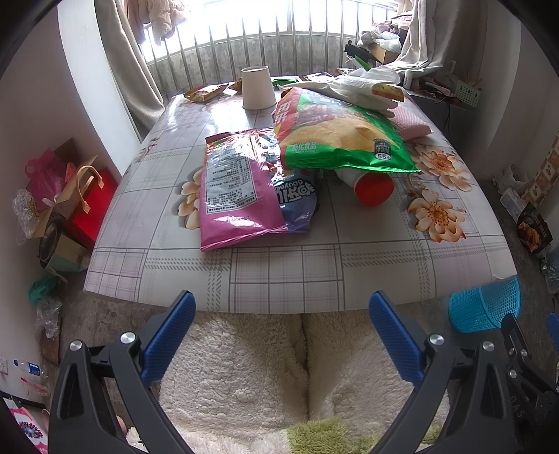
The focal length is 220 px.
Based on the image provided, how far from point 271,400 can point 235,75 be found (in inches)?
90.76

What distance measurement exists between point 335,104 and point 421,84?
100.9 cm

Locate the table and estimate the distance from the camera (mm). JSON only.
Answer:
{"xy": [300, 275], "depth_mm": 182}

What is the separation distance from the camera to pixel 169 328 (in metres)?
0.08

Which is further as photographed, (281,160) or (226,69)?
(226,69)

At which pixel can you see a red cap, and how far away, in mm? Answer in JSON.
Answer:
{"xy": [374, 188], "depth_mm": 197}

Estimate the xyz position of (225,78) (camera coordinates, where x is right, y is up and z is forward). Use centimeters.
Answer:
(-52.7, 153.6, 165.5)

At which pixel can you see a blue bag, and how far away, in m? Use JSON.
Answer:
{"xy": [297, 199], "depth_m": 0.212}

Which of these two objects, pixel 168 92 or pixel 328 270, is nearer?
pixel 328 270

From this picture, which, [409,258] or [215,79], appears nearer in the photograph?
[409,258]

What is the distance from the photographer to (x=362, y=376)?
0.15 metres

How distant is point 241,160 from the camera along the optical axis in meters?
0.24

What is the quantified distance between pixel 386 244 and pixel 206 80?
226.4 cm

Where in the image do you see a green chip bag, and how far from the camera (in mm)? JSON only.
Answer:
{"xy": [335, 139], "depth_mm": 185}

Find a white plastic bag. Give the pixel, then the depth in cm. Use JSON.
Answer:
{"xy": [356, 87], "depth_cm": 22.8}

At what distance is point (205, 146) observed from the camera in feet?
1.02

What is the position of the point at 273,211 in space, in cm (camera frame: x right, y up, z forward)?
(-0.5, 2.3, 20.7)

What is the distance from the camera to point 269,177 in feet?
0.75

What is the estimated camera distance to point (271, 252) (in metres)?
0.20

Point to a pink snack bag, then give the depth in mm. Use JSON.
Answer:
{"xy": [237, 184], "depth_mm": 229}

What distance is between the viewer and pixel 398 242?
7.57 inches

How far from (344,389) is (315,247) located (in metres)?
0.14

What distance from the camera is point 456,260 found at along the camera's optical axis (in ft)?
0.57
